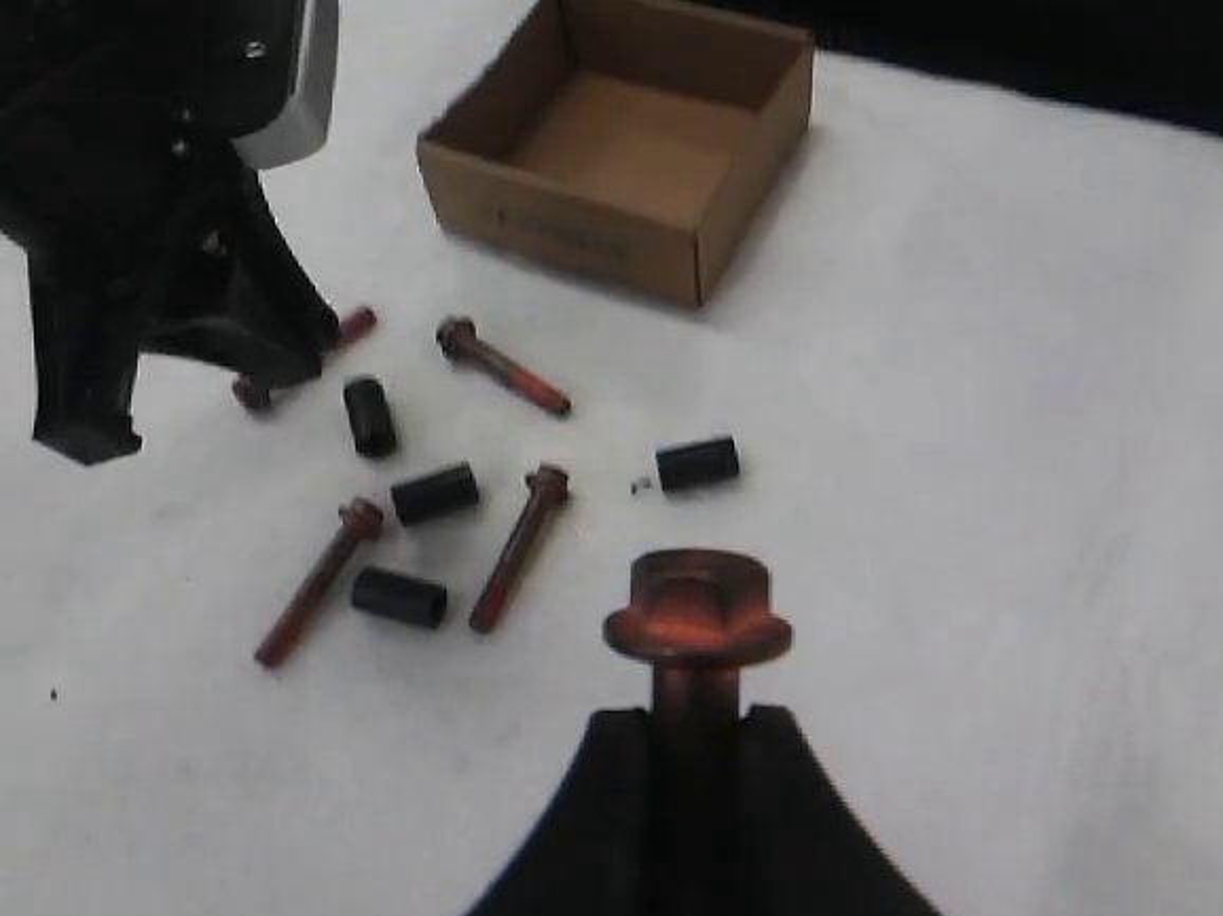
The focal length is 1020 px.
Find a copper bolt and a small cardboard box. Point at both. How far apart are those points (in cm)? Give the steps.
Copper bolt: pixel (462, 347), depth ≈ 48.8 cm
Small cardboard box: pixel (618, 149), depth ≈ 56.8 cm
Gap in the image plane ≈ 13.7 cm
Depth gap = 56.8 - 48.8 = 8.0 cm
Total distance = sqrt(gap in the image plane^2 + depth gap^2) = sqrt(13.7^2 + 8.0^2) = 15.9 cm
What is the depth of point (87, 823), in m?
0.39
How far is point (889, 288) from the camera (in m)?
0.51
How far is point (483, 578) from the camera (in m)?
0.43
